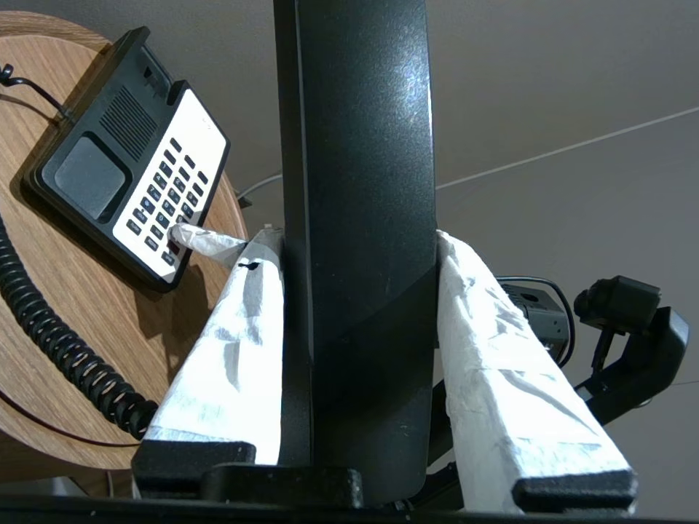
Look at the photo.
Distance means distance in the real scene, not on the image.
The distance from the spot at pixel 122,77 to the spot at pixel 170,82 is 6.2 cm.
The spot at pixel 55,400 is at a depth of 33.4 cm.
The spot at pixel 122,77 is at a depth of 41.2 cm.
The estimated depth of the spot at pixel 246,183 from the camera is 97.1 cm.
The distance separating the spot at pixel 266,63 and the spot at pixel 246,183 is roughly 35.1 cm.
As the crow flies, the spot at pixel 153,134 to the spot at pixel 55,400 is 24.5 cm.
